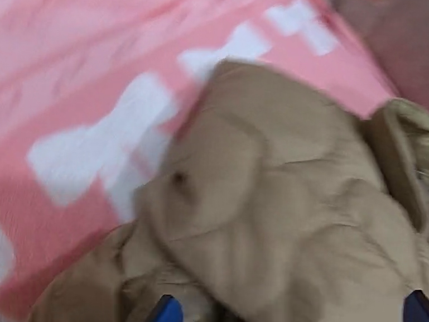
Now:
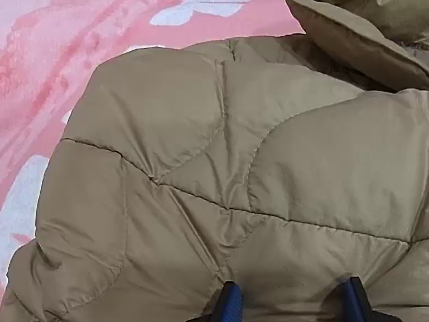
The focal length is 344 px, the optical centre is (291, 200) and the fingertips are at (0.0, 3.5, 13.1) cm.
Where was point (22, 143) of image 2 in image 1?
[131, 43]
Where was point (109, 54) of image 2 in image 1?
[227, 17]
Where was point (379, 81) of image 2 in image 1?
[390, 186]
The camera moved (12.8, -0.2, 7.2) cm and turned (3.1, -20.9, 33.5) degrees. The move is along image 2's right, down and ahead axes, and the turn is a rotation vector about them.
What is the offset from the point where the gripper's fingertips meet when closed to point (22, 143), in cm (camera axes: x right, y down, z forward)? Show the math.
Same point in image 1: (131, 43)
Lens distortion: too large to triangulate
Estimated depth: about 19.8 cm
Right of the camera: about -20.4 cm
Down from the camera: about -4.3 cm
From the fingertips = (right, down, depth) - fingertips = (-20.4, -4.3, 19.8) - (0.0, 3.5, 13.1) = (-20.4, -7.8, 6.7) cm
Would closing now pinch that exact spot? no
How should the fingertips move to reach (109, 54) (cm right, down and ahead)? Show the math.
Same point in image 1: (227, 17)
Lens distortion: too large to triangulate
Estimated depth: about 26.0 cm
Right of the camera: about -16.6 cm
Down from the camera: about -13.3 cm
From the fingertips = (right, down, depth) - fingertips = (-16.6, -13.3, 26.0) - (0.0, 3.5, 13.1) = (-16.6, -16.8, 12.9) cm
Would closing now pinch that exact spot? no
